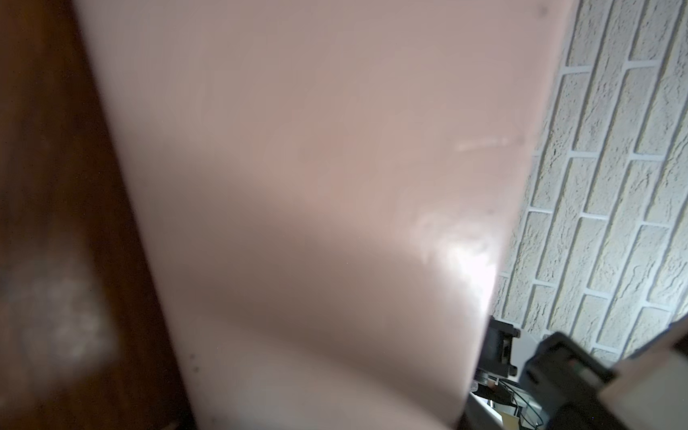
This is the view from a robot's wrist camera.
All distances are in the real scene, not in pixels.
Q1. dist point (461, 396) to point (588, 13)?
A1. 29.2 in

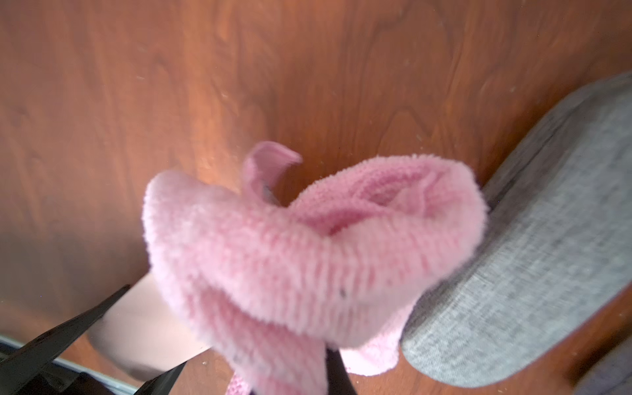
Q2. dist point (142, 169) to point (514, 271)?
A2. 8.9 in

